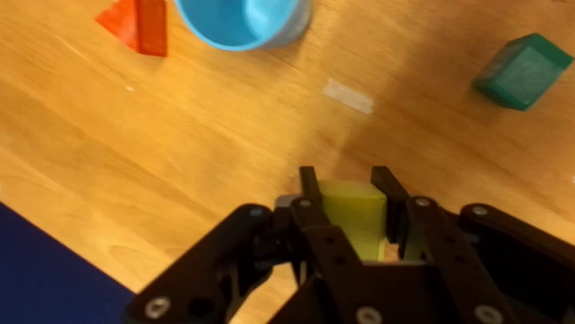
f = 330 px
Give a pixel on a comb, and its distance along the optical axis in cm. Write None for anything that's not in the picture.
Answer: None
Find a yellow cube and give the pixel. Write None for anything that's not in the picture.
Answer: <355, 213>
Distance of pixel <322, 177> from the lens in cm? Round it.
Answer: 29cm.
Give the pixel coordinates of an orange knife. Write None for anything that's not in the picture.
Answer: None
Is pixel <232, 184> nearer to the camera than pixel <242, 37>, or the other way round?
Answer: Pixel <242, 37>.
